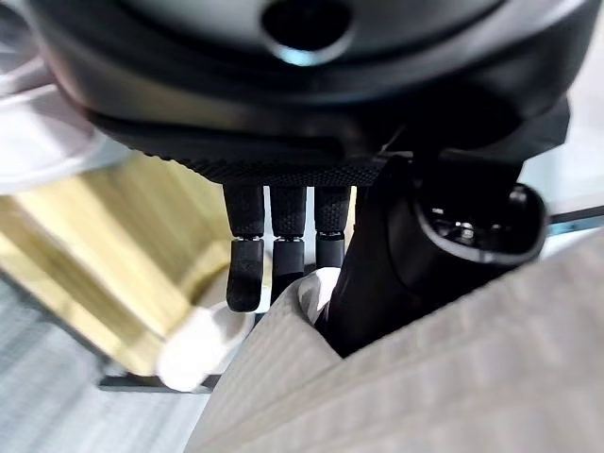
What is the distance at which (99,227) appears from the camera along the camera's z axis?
374 millimetres

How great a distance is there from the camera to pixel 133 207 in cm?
42.3

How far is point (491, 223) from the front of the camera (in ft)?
0.183

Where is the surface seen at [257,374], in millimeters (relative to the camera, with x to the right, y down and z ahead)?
(-15, 35, 74)

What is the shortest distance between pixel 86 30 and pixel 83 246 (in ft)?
1.317

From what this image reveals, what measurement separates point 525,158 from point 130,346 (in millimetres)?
644

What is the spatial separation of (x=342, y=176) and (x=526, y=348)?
8.0 cm

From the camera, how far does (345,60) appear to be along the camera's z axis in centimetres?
4.5

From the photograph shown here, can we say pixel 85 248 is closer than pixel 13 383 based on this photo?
Yes

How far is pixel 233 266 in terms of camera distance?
15.0 cm

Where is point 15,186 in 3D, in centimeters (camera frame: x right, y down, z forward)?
(-31.1, -5.3, 29.7)

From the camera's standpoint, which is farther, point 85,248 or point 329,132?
point 85,248

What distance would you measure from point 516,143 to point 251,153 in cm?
5.2

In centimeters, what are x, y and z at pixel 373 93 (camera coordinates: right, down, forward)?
(1.0, -2.4, 4.8)

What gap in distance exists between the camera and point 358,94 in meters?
0.048

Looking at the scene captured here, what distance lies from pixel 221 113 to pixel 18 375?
25.88 inches

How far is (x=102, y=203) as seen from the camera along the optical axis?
38.2 cm

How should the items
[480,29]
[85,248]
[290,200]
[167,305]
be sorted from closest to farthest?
[480,29]
[290,200]
[85,248]
[167,305]

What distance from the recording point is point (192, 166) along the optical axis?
0.283ft

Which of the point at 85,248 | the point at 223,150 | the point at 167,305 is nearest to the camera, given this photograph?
the point at 223,150

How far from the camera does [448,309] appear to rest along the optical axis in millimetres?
50

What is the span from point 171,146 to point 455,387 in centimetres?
6.8
